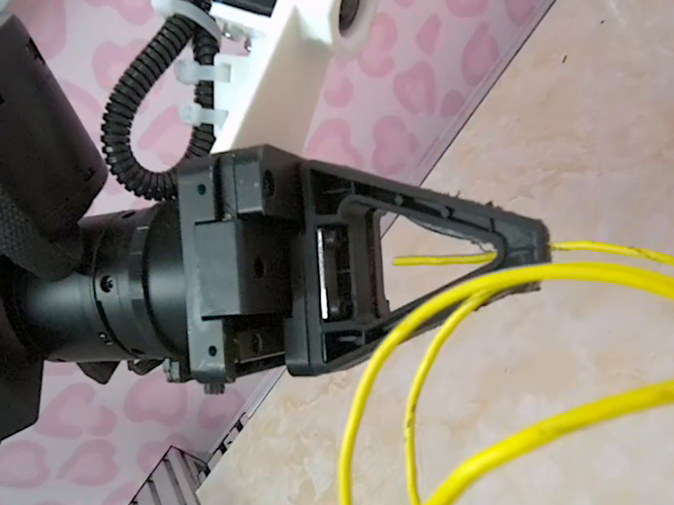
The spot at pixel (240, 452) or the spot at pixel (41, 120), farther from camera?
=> The spot at pixel (240, 452)
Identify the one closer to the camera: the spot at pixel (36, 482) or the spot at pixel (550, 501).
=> The spot at pixel (550, 501)
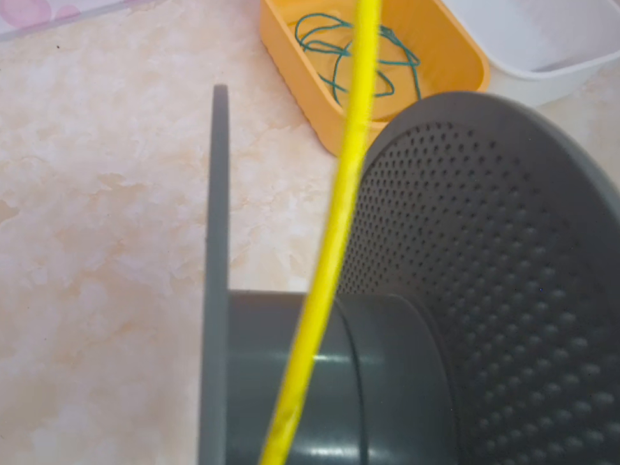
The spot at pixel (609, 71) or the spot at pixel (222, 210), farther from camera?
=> The spot at pixel (609, 71)
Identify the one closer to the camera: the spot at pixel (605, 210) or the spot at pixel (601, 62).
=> The spot at pixel (605, 210)
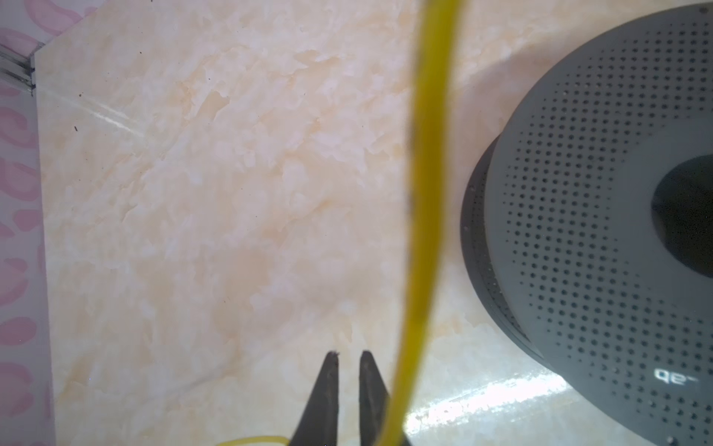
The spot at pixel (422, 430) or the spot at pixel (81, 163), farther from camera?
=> The spot at pixel (81, 163)
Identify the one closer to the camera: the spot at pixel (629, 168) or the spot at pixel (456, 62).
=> The spot at pixel (629, 168)
